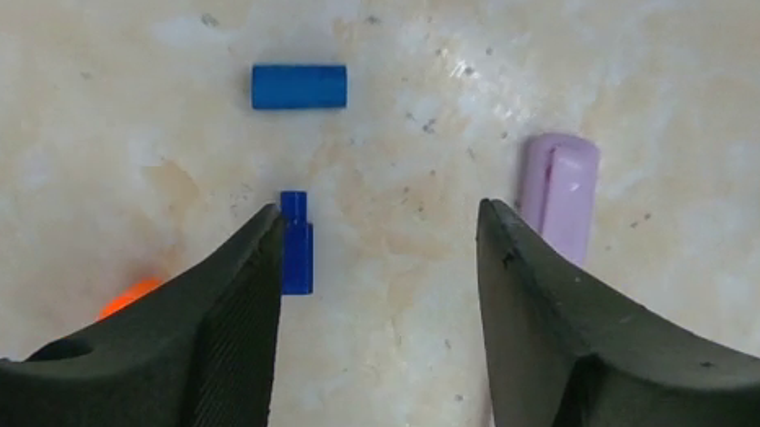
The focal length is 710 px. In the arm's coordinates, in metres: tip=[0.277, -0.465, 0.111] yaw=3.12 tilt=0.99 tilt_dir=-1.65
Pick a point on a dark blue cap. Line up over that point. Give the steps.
Dark blue cap: at (294, 87)
Where the gripper would land: (360, 215)
Offset right in the image ≈ -0.023 m
Offset up in the image ≈ 0.042 m
Image right, in the arm's axes = (cos(yaw), sin(yaw)) = (cos(3.12), sin(3.12)) = (-1.000, 0.022)
Image up, in the arm's axes = (-sin(yaw), cos(yaw)) = (-0.022, -1.000)
Move = offset right × image right + offset up × image up = -0.023 × (-1.000, 0.022) + 0.042 × (-0.022, -1.000) = (0.022, -0.043) m
New position = tip + move = (0.277, -0.465) + (0.022, -0.043) = (0.299, -0.508) m
Length of the move = √(0.022² + (-0.043)²) = 0.048 m
Lined up before moving (within 0.02 m)? 0.048 ≥ 0.02, so no
